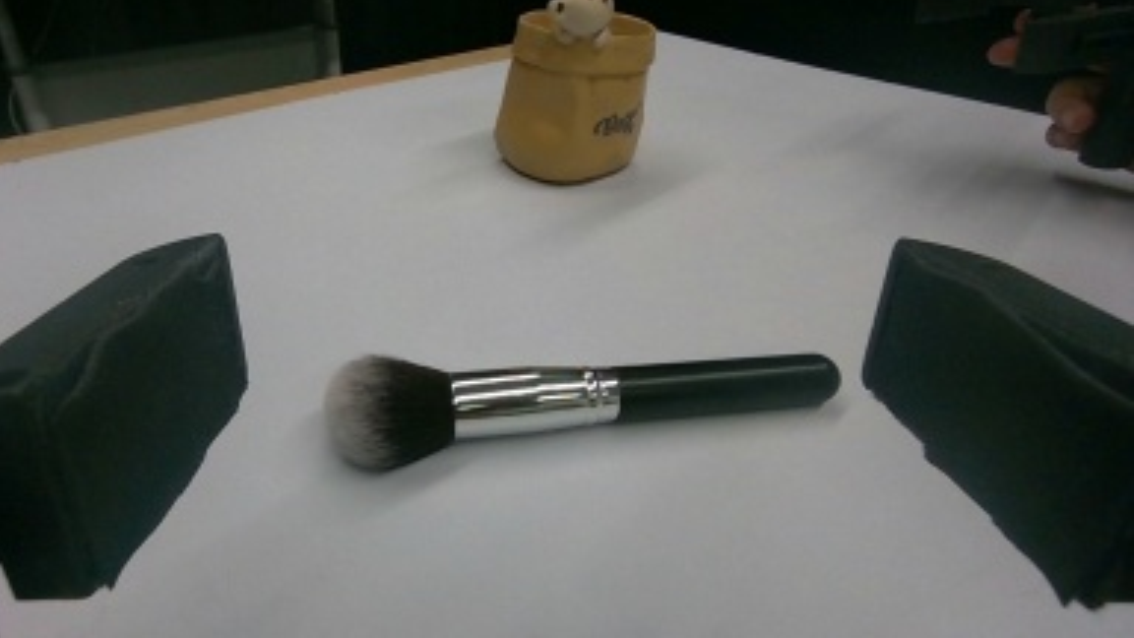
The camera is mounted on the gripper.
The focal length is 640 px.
Hey, how wide's the chrome ferrule seen at x=524, y=400? Reply in plain English.
=> The chrome ferrule seen at x=524, y=400 is roughly 1.8 cm across.
What's the biggest dimension of the chrome ferrule seen at x=524, y=400? Reply in plain English.
=> Along its longest axis, the chrome ferrule seen at x=524, y=400 measures 4.8 cm.
